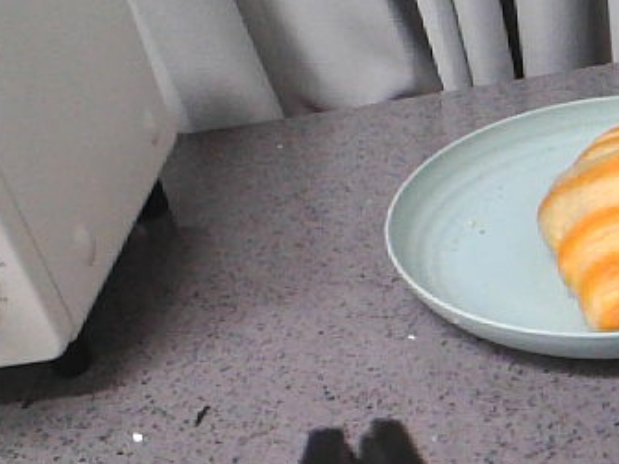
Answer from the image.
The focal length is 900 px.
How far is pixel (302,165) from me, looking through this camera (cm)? Around 56.6 cm.
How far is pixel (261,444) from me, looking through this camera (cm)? Around 35.8 cm.
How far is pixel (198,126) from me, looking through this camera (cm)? Around 65.0 cm.
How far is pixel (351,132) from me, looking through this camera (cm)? Around 59.0 cm.
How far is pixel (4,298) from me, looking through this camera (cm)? Around 38.1 cm.
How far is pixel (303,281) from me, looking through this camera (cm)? Around 45.1 cm.
